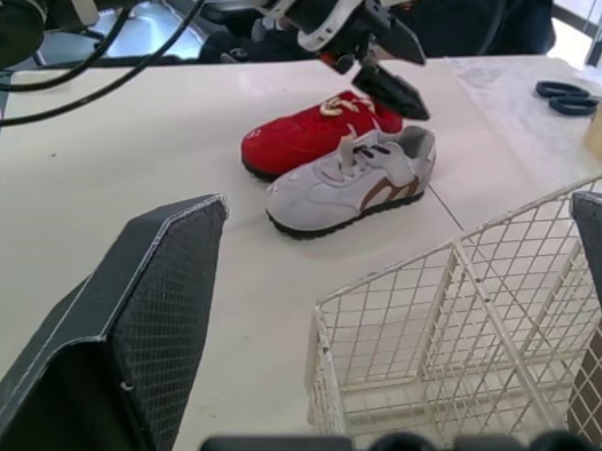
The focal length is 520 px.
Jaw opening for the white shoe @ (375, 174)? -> about 6.2cm
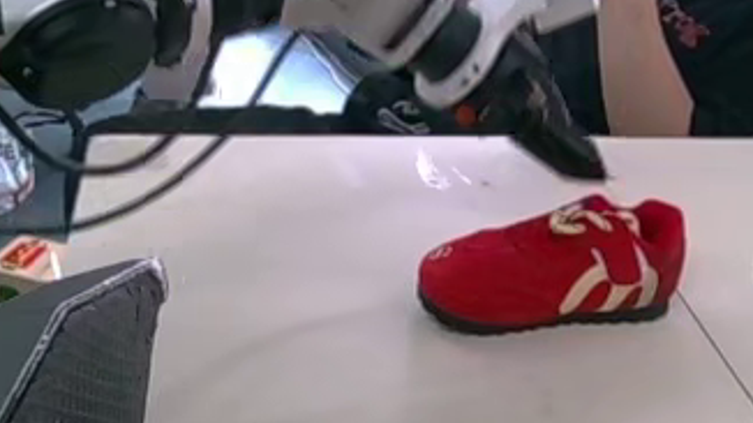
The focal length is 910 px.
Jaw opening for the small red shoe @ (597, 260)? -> about 6.5cm
